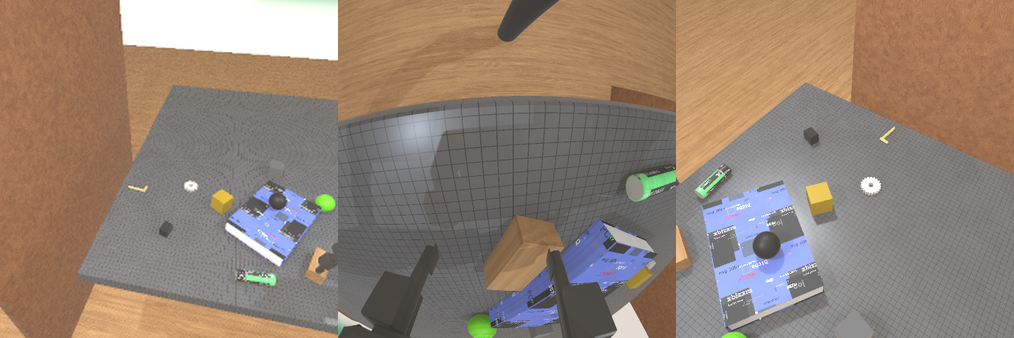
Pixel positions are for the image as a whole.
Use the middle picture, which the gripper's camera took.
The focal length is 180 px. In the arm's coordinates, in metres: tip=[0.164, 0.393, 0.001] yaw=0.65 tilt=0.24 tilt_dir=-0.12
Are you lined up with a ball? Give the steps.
Ball: at (481, 327)
Where the gripper would land: (487, 223)
Offset right in the picture ≈ -0.026 m
Offset up in the picture ≈ -0.185 m
Picture right, in the arm's axes = (cos(yaw), sin(yaw)) = (cos(0.65), sin(0.65)) = (0.796, 0.605)
Picture up, in the arm's axes = (-sin(yaw), cos(yaw)) = (-0.605, 0.796)
Move = offset right * picture right + offset up * picture up = -0.026 * (0.796, 0.605) + (-0.185) * (-0.605, 0.796) = (0.091, -0.163) m
New position = tip + move = (0.164, 0.393) + (0.091, -0.163) = (0.255, 0.230) m
Distance to move = sqrt(0.091^2 + (-0.163)^2) = 0.187 m
Lined up (within 0.02 m)? 0.187 >= 0.02, so no
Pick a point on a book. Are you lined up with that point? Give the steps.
Book: at (581, 267)
Where the gripper would land: (487, 223)
Offset right in the picture ≈ 0.072 m
Offset up in the picture ≈ -0.044 m
Picture right, in the arm's axes = (cos(yaw), sin(yaw)) = (cos(0.65), sin(0.65)) = (0.796, 0.605)
Picture up, in the arm's axes = (-sin(yaw), cos(yaw)) = (-0.605, 0.796)
Move = offset right * picture right + offset up * picture up = 0.072 * (0.796, 0.605) + (-0.044) * (-0.605, 0.796) = (0.084, 0.009) m
New position = tip + move = (0.164, 0.393) + (0.084, 0.009) = (0.248, 0.402) m
Distance to move = sqrt(0.084^2 + 0.009^2) = 0.084 m
Lined up (within 0.02 m)? 0.084 >= 0.02, so no
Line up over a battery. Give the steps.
Battery: at (654, 181)
Where the gripper would land: (487, 223)
Offset right in the picture ≈ 0.123 m
Offset up in the picture ≈ 0.032 m
Picture right, in the arm's axes = (cos(yaw), sin(yaw)) = (cos(0.65), sin(0.65)) = (0.796, 0.605)
Picture up, in the arm's axes = (-sin(yaw), cos(yaw)) = (-0.605, 0.796)
Move = offset right * picture right + offset up * picture up = 0.123 * (0.796, 0.605) + 0.032 * (-0.605, 0.796) = (0.079, 0.100) m
New position = tip + move = (0.164, 0.393) + (0.079, 0.100) = (0.243, 0.493) m
Distance to move = sqrt(0.079^2 + 0.100^2) = 0.127 m
Lined up before moving (within 0.02 m)? 0.127 >= 0.02, so no
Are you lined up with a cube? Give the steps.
Cube: at (639, 277)
Where the gripper would land: (487, 223)
Offset right in the picture ≈ 0.207 m
Offset up in the picture ≈ -0.140 m
Picture right, in the arm's axes = (cos(yaw), sin(yaw)) = (cos(0.65), sin(0.65)) = (0.796, 0.605)
Picture up, in the arm's axes = (-sin(yaw), cos(yaw)) = (-0.605, 0.796)
Move = offset right * picture right + offset up * picture up = 0.207 * (0.796, 0.605) + (-0.140) * (-0.605, 0.796) = (0.249, 0.014) m
New position = tip + move = (0.164, 0.393) + (0.249, 0.014) = (0.413, 0.407) m
Distance to move = sqrt(0.249^2 + 0.014^2) = 0.249 m
Lined up (within 0.02 m)? 0.249 >= 0.02, so no
